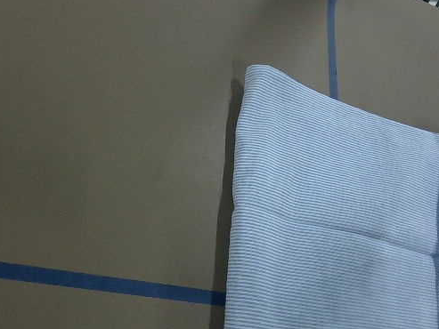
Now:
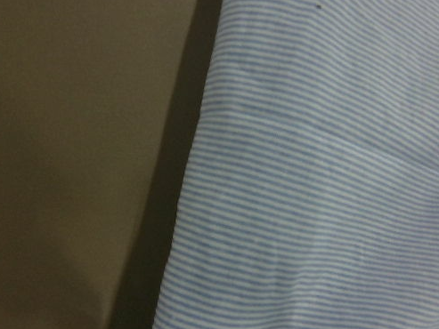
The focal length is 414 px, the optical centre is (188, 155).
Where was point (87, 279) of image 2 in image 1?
out of view
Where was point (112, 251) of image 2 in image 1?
out of view
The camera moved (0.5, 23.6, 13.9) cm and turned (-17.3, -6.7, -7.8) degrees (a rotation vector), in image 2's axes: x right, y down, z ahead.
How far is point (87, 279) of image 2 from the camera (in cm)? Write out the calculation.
Match in image 1: out of view, so can't triangulate
Estimated depth ≈ 15.6 cm
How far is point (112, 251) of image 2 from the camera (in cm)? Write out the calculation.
Match in image 1: out of view, so can't triangulate
Estimated depth ≈ 15.9 cm
